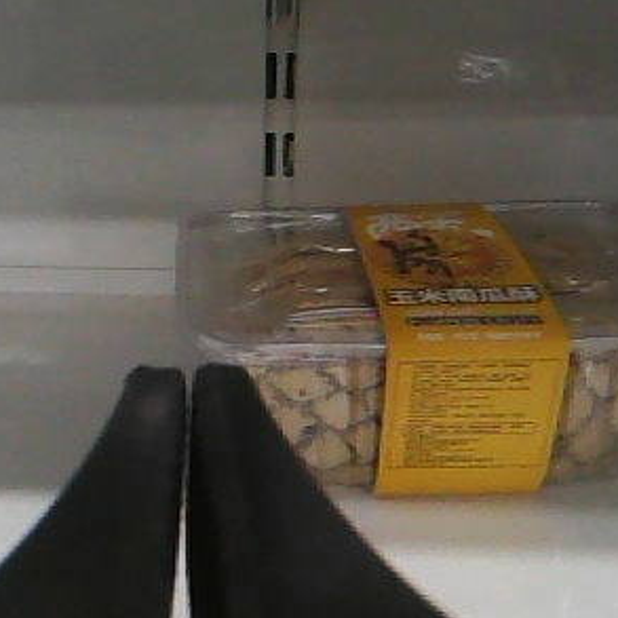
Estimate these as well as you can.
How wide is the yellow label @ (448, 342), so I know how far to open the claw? approximately 2.9 inches
